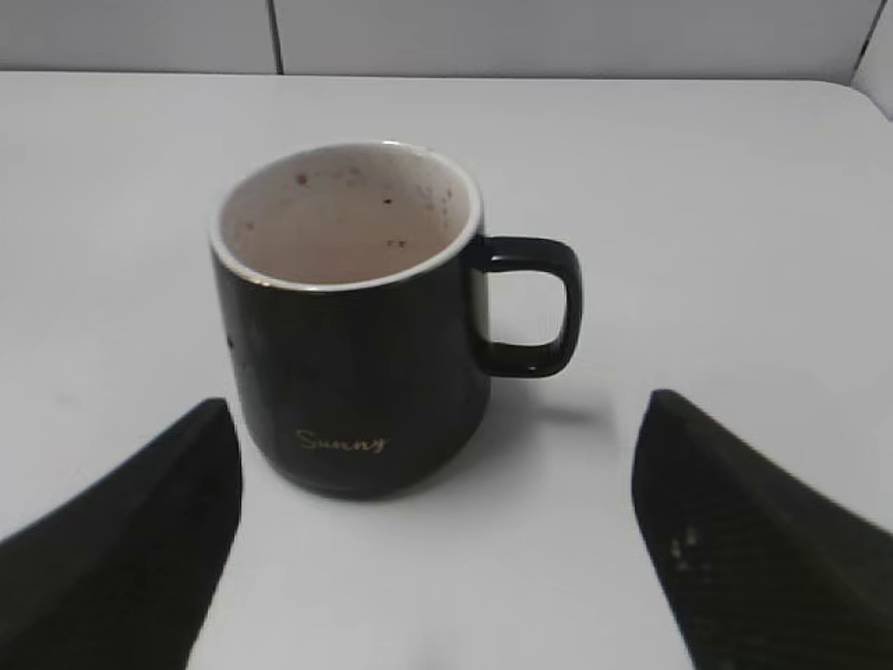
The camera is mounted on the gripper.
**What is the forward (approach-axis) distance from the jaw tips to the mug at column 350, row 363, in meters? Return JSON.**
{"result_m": 0.064}

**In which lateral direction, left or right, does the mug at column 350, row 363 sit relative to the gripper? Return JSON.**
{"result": "left"}

